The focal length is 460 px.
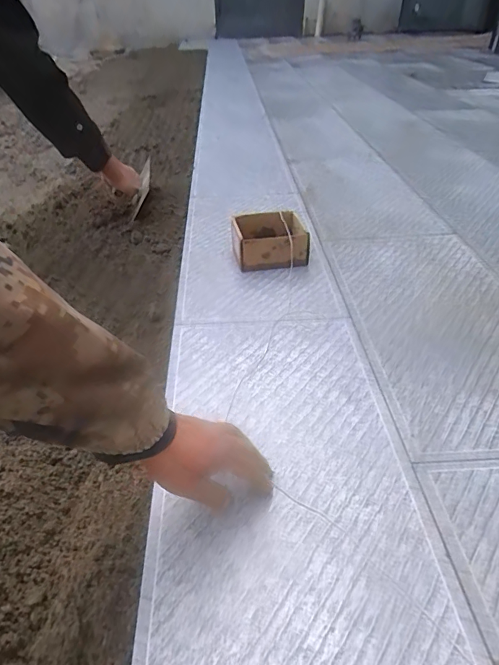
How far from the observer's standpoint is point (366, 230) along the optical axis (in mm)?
1077

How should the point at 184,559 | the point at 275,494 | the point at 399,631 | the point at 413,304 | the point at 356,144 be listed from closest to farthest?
1. the point at 399,631
2. the point at 184,559
3. the point at 275,494
4. the point at 413,304
5. the point at 356,144

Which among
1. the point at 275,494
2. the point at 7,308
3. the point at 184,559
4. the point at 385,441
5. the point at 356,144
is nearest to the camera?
the point at 7,308

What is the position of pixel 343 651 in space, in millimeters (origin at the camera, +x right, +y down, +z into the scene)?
(79, 270, 385)

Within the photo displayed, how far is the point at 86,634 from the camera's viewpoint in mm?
408

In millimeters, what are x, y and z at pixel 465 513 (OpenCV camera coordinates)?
(227, 191, 489)

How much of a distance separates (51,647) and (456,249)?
93.5 centimetres

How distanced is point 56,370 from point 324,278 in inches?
25.81

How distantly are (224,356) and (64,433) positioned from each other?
0.37 m

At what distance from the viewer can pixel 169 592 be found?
16.66 inches

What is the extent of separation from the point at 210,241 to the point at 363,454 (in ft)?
2.10

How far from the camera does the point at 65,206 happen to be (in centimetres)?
126.5

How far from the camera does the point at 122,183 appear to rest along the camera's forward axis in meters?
1.11

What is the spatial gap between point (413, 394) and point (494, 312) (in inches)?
10.47

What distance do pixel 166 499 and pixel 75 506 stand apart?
0.12m

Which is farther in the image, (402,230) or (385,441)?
(402,230)

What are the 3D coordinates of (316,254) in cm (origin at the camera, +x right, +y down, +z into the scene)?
(13.9, -16.2, 97.3)

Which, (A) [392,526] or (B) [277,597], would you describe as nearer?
(B) [277,597]

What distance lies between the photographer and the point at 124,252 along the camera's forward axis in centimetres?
102.8

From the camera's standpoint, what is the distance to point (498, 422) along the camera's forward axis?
589mm

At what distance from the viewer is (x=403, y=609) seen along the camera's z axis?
0.41 m

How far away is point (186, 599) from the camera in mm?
418
